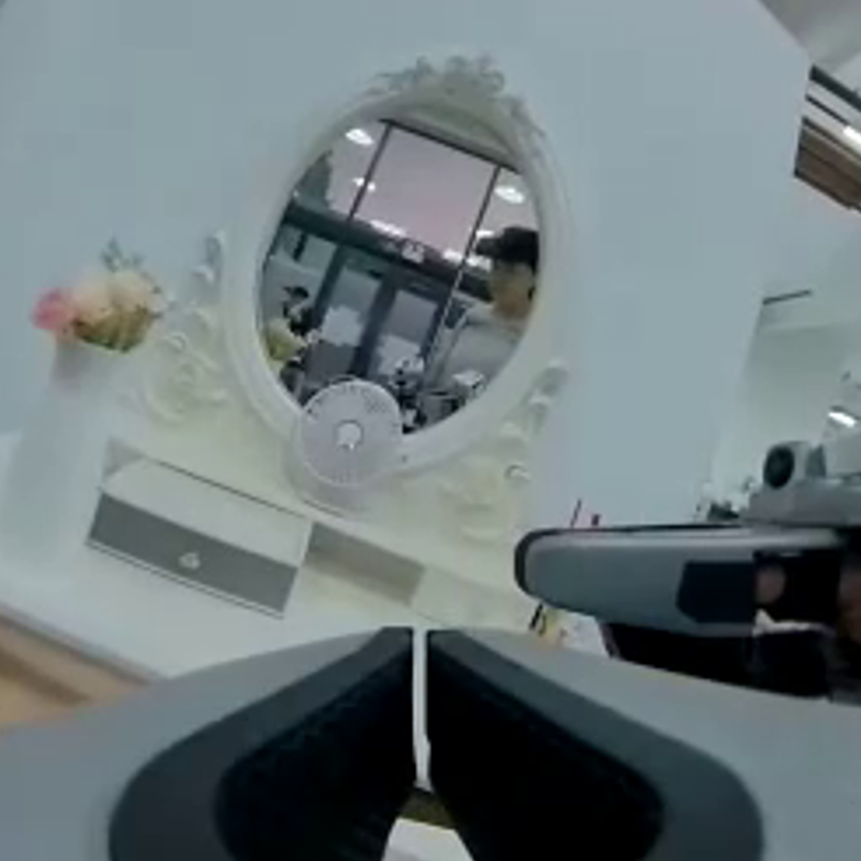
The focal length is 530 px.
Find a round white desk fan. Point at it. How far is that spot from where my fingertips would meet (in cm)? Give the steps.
Where the fingertips would meet: pixel (451, 613), depth ~ 11.0 cm
Round white desk fan: pixel (341, 449), depth ~ 73.2 cm
Ahead = object depth - fingertip depth = 73.2 - 11.0 = 62.2 cm
Right of the fingertips ~ -11.2 cm
Down from the fingertips ~ 5.9 cm
Straight-line distance = sqrt(ahead**2 + right**2 + down**2) = sqrt(62.2**2 + (-11.2)**2 + 5.9**2) = 63.5 cm
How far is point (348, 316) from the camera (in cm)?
86.6
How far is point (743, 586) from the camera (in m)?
0.141
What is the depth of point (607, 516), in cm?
85.6
